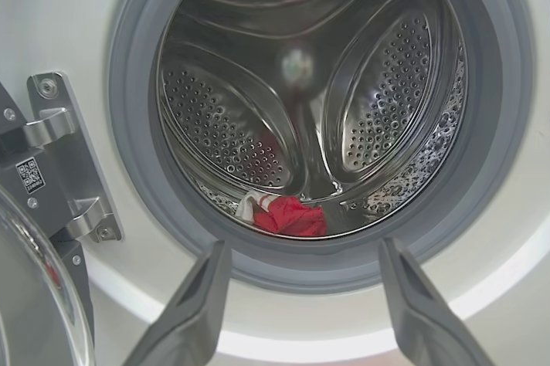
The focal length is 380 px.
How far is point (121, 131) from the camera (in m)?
0.271
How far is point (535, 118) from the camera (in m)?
0.293
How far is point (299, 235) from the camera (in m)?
0.397
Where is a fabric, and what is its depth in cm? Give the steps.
Location: (290, 219)
Edges: (253, 216), (324, 216)
Size in the image = 324 - 253 = 71 px
True size ≈ 7.4 cm
Depth = focal length × true size / size in the image = 380 × 7.4 / 71 = 39.6 cm
